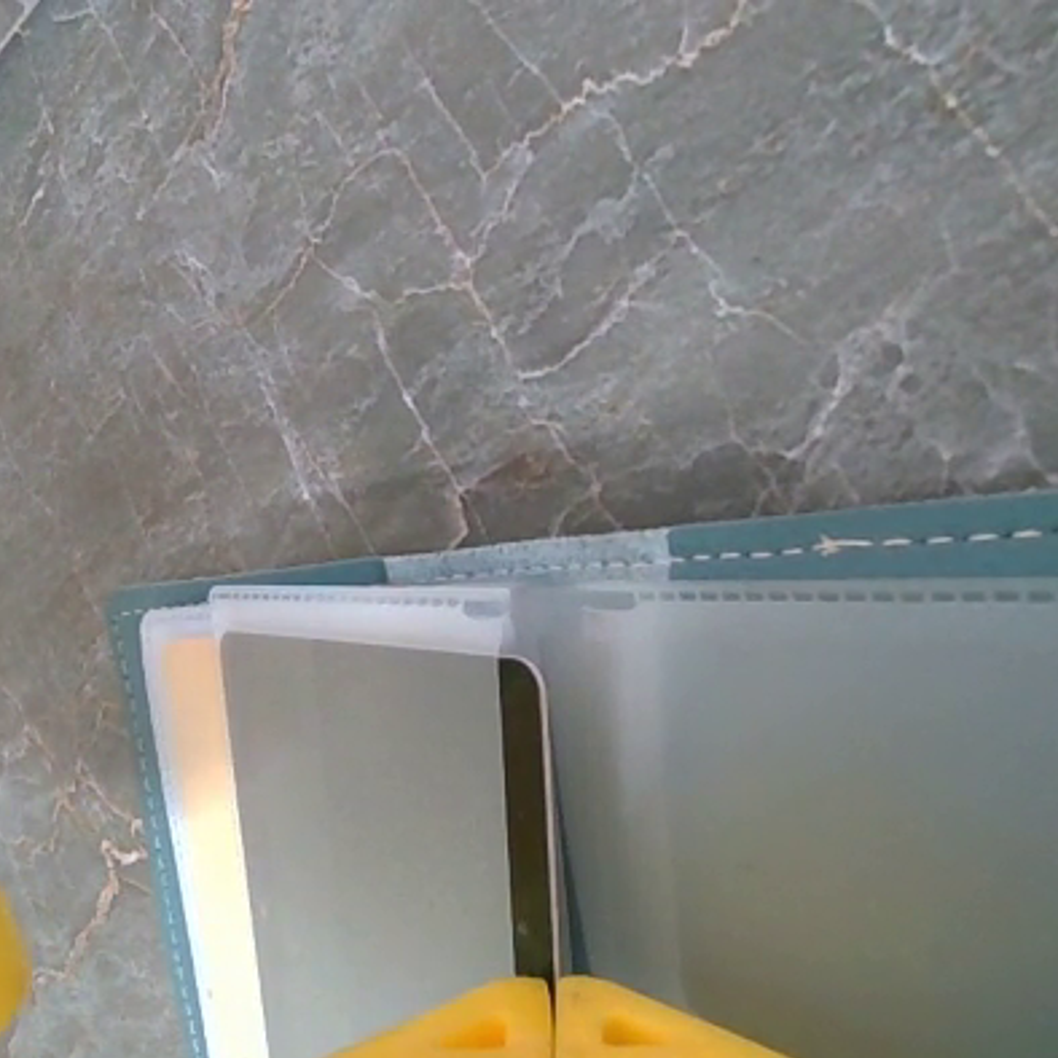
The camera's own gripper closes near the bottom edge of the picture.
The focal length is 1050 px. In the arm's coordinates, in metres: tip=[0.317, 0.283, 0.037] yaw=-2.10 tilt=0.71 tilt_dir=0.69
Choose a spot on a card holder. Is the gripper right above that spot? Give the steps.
Card holder: pixel (978, 524)
Spot straight below the gripper: (612, 994)
Gap right in the image ≈ 0.028 m
Gap up in the image ≈ 0.045 m
Image right, in the arm's axes = (cos(yaw), sin(yaw)) = (cos(-2.10), sin(-2.10)) = (-0.505, -0.863)
Image up, in the arm's axes = (-sin(yaw), cos(yaw)) = (0.863, -0.505)
Move = gap right × image right + gap up × image up = 0.028 × (-0.505, -0.863) + 0.045 × (0.863, -0.505) = (0.025, -0.047) m
Target = tip + move = (0.317, 0.283) + (0.025, -0.047) = (0.342, 0.236) m
Distance to move = √(0.025² + (-0.047)²) = 0.053 m
Lined up (within 0.02 m)? 0.053 ≥ 0.02, so no
